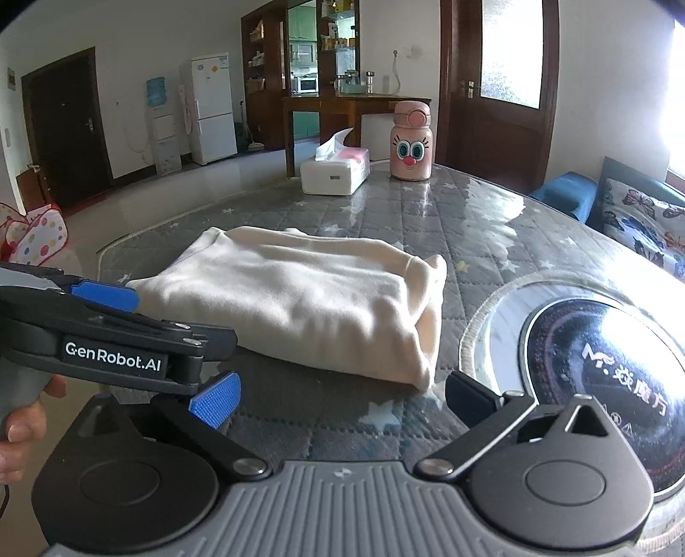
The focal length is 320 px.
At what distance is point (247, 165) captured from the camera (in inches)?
134.58

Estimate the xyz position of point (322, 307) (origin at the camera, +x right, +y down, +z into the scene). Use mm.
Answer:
(-15, 7, 227)

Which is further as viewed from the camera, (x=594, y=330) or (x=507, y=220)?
(x=507, y=220)

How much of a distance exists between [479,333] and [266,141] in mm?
4492

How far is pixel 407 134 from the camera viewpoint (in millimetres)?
519

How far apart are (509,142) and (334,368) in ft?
7.634

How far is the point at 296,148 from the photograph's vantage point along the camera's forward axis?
3.555 m

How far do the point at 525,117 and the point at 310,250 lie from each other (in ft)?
7.221

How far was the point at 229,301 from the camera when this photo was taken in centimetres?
23.7

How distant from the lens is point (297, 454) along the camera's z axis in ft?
0.562

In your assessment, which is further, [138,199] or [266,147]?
[266,147]

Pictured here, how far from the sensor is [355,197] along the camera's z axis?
1.609 ft

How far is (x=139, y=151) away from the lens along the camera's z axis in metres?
3.191

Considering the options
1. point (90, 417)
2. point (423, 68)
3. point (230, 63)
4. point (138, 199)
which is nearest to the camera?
point (90, 417)

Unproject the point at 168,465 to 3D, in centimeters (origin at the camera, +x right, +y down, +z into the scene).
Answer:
(-3.5, 3.4, 5.1)

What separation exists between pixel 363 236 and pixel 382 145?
241.6 centimetres

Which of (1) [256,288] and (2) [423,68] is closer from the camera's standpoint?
(1) [256,288]

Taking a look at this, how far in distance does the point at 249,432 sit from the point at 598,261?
18.80 inches

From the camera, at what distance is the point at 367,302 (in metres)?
0.237

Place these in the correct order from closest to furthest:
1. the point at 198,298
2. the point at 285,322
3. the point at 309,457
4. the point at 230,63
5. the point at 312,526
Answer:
the point at 312,526 < the point at 309,457 < the point at 285,322 < the point at 198,298 < the point at 230,63

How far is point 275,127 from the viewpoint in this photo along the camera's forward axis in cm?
380.0

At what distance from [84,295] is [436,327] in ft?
0.856

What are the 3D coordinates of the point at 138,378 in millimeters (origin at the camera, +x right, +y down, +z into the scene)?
(-68, 27, 88)
